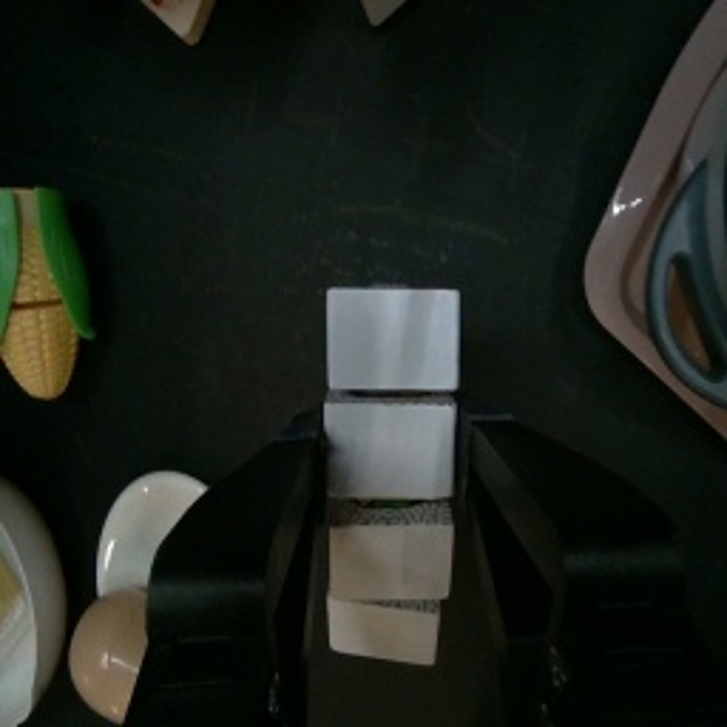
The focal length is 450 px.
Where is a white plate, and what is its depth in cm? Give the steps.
Position in the image: (149, 512)
Edges: (99, 594), (174, 473)
Size in pixels = sqrt((174 - 99)**2 + (594 - 473)**2) = 142 px
True size ~ 7.9 cm
Depth = focal length * true size / size in pixels = 450 * 7.9 / 142 = 25.0 cm
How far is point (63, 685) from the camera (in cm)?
28.9
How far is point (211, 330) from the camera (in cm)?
23.5
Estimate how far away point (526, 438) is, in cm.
10.4
